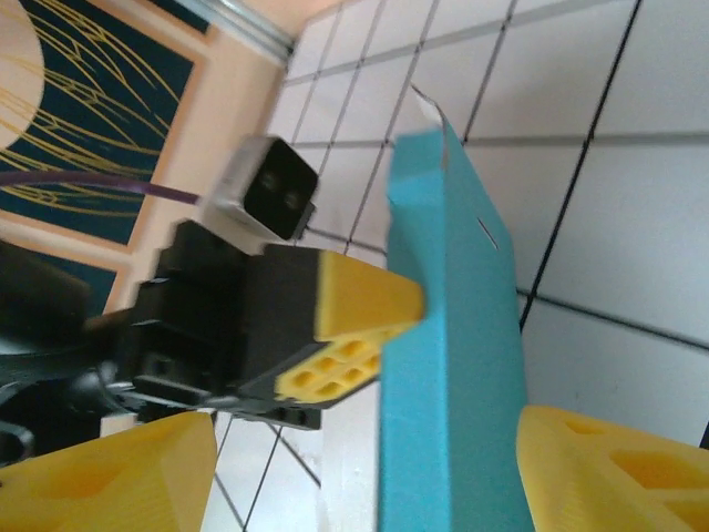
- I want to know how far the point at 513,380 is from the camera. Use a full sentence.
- The image puts the point at 513,380 at a depth of 21.4 cm.
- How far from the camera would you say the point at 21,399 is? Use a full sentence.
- Measured from the camera, the point at 21,399 is 21.4 cm away.
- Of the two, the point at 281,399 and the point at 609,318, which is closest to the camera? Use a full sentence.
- Of the two, the point at 281,399 and the point at 609,318, the one nearest the camera is the point at 281,399.
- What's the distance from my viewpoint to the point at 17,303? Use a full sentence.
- The estimated depth of the point at 17,303 from the camera is 17.7 cm.
